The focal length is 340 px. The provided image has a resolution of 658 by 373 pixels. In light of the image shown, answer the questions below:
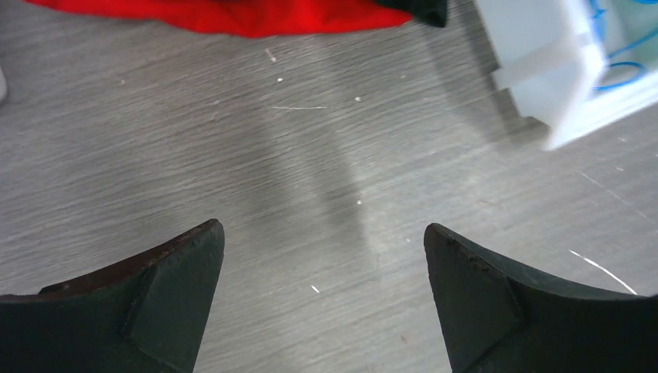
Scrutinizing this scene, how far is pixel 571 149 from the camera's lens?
249 millimetres

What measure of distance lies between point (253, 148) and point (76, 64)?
130mm

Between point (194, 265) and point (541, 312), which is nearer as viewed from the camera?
point (541, 312)

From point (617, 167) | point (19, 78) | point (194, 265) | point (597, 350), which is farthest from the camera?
point (617, 167)

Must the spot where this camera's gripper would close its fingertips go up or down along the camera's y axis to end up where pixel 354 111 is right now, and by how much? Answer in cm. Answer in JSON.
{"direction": "up", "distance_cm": 7.2}

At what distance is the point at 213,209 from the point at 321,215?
0.245ft

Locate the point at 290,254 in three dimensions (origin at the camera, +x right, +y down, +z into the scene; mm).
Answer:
(-27, 46, 236)

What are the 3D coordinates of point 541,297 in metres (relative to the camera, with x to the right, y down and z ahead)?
(0.044, 0.022, 0.068)

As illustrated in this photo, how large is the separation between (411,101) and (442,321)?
0.160 m

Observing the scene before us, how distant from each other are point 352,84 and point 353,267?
0.130 metres

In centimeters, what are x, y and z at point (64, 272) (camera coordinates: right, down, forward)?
(-18.0, 5.7, 22.5)

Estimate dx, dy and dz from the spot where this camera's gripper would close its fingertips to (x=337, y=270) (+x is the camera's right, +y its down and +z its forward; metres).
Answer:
(0.009, 0.041, 0.090)

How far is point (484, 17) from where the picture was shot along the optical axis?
0.779 ft

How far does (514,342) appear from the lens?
0.077m

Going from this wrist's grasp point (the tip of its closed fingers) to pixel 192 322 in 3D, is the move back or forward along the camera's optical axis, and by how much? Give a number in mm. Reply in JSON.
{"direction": "back", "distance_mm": 35}

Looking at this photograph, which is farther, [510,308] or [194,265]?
[194,265]

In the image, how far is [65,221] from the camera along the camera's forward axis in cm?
22.4

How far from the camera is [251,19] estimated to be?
8.56 inches

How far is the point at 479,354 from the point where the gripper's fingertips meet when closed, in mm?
77

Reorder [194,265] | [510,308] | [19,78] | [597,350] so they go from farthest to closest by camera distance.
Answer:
1. [19,78]
2. [194,265]
3. [510,308]
4. [597,350]

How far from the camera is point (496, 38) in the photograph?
0.231m

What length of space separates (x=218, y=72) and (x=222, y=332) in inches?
7.12

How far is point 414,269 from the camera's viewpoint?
0.799 feet

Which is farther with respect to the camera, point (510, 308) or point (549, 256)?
point (549, 256)

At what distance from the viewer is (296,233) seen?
0.236 m

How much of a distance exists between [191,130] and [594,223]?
30.5 cm

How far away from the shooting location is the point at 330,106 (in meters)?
0.235
